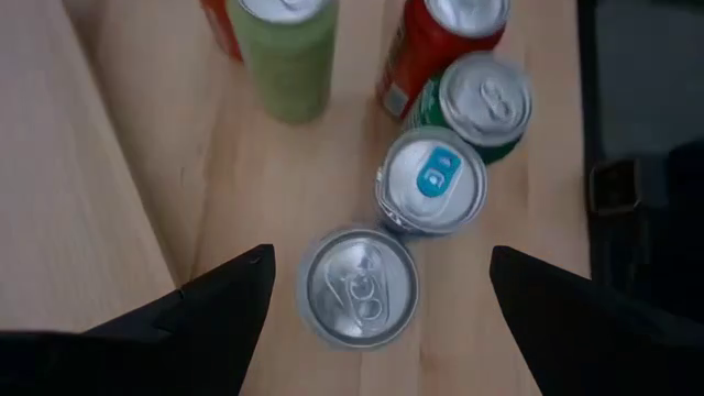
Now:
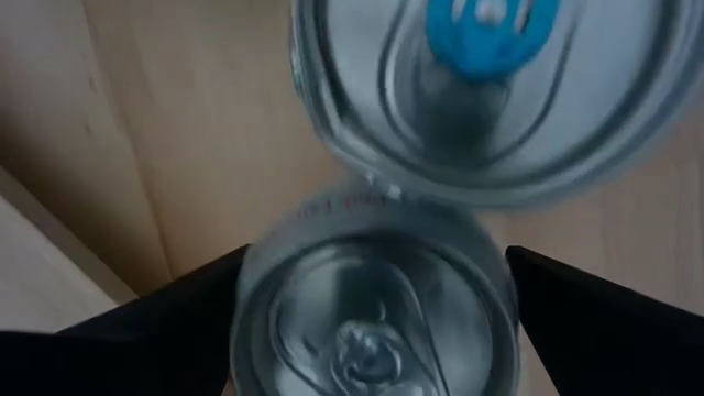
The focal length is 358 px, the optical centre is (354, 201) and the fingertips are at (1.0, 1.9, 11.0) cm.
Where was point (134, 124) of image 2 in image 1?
[215, 178]
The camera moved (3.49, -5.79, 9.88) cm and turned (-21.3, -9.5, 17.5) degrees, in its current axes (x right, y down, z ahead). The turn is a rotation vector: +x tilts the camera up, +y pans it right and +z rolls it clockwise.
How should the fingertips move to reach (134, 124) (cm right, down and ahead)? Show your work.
Match in image 1: (215, 178)
Lens distortion: small
Without the rotation = (215, 178) rotated by (21.3, 9.5, -17.5) degrees = (251, 78)
Disparity in x = 251 - 134 = 117 px
Pixels from centre = 251 - 354 = -103 px
Depth = (focal length · move right - pixels from centre · move ahead) / disparity = (358 · 3.49 - (-103) · 9.88) / 117 = (1249.42 - (-1017.64)) / 117 = 2267.06 / 117 = 19.4 cm
Right of the camera ≈ -12.1 cm
Down from the camera ≈ -4.2 cm
Offset = (right, down, depth) - fingertips = (-12.1, -4.2, 19.4) - (1.0, 1.9, 11.0) = (-13.1, -6.1, 8.4) cm
Would closing now pinch that exact spot? no
